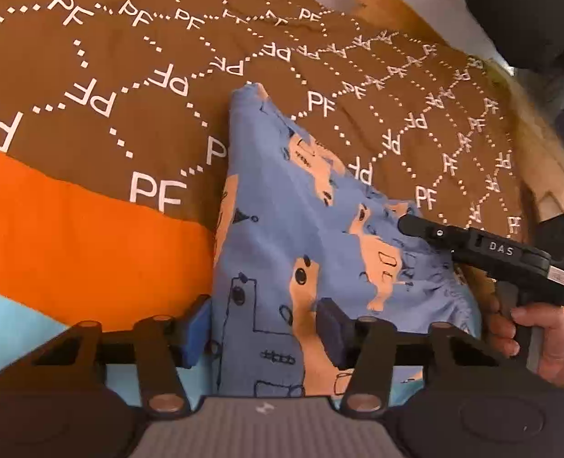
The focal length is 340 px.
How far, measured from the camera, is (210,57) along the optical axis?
0.27 meters

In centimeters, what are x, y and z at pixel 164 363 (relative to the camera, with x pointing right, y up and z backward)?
(-2.8, -3.3, -7.4)

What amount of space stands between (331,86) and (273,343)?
0.928 feet

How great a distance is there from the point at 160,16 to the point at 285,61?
0.13 m

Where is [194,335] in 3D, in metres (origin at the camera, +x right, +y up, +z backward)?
(-0.030, -0.037, -0.108)

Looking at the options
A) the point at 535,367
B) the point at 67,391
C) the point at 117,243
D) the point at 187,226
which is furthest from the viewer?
the point at 535,367

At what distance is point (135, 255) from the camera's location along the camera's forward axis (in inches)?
5.77

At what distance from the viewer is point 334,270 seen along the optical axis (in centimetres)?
18.1

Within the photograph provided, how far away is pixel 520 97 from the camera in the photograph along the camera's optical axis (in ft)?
1.93

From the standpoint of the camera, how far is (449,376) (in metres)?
0.07

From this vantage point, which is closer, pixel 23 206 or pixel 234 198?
pixel 23 206

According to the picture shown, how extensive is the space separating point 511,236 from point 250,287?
439mm

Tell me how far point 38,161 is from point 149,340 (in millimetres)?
111

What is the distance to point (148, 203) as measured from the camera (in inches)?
6.54

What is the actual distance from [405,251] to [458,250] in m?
0.05

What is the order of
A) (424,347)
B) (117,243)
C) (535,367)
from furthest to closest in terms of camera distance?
(535,367)
(117,243)
(424,347)

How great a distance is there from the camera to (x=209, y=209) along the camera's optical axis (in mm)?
190

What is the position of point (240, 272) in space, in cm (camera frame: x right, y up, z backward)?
(-1.9, -2.0, -15.4)

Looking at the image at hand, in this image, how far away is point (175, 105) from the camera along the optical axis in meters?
0.21

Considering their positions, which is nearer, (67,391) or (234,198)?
(67,391)

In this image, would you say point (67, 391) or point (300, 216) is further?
point (300, 216)

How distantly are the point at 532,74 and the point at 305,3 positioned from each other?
50.8 cm

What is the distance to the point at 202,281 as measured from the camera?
163mm
